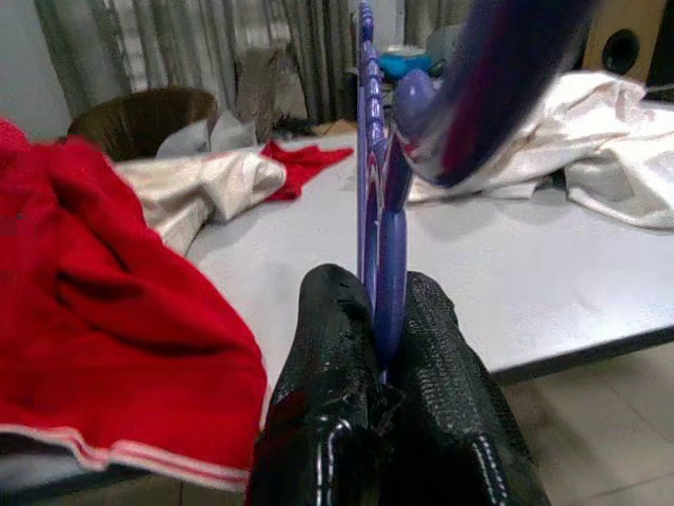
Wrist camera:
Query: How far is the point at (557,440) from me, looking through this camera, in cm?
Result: 94 cm
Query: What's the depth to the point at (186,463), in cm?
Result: 20 cm
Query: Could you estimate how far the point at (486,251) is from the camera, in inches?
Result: 15 in
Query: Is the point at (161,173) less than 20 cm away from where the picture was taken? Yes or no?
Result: no
